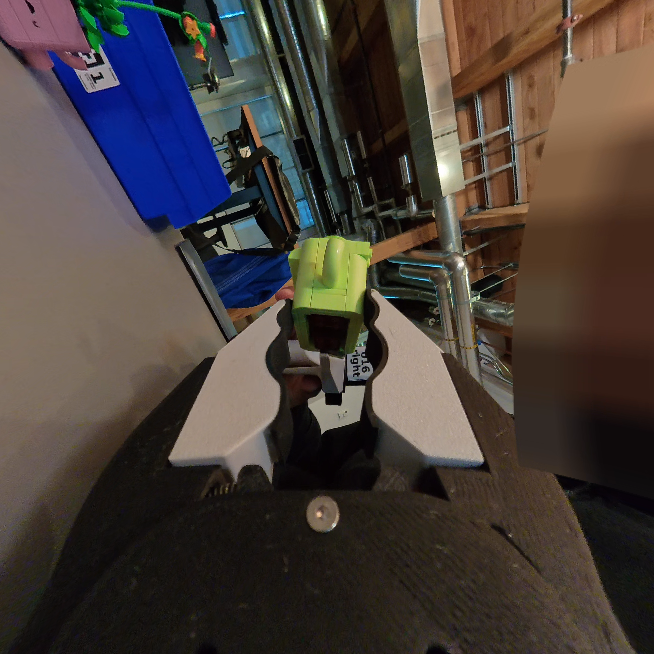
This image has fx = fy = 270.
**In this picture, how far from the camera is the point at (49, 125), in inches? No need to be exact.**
8 inches

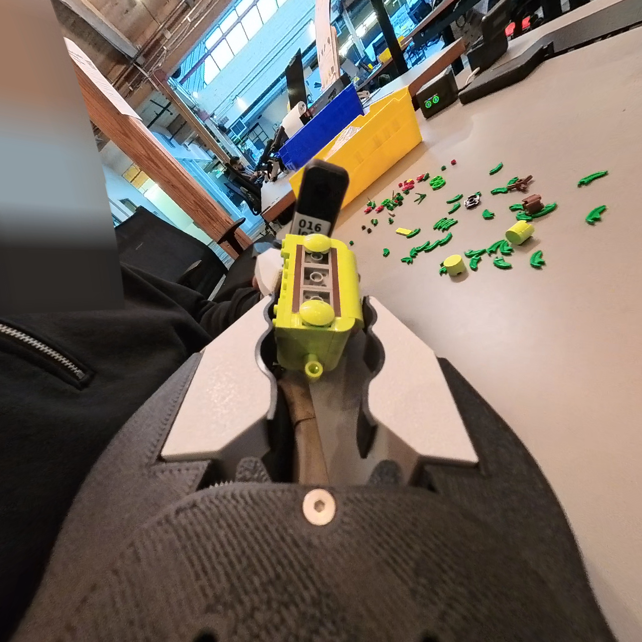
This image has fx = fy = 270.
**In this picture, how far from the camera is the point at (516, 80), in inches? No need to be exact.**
18 inches

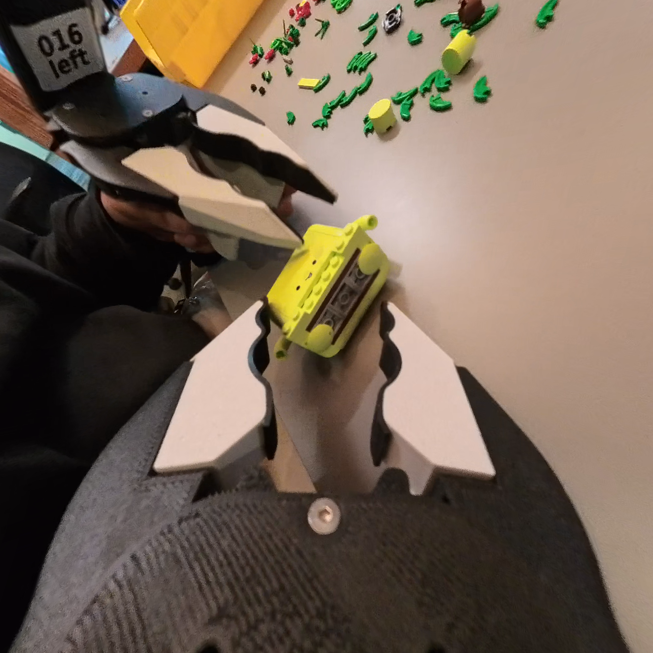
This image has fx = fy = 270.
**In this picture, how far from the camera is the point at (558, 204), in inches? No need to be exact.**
5 inches

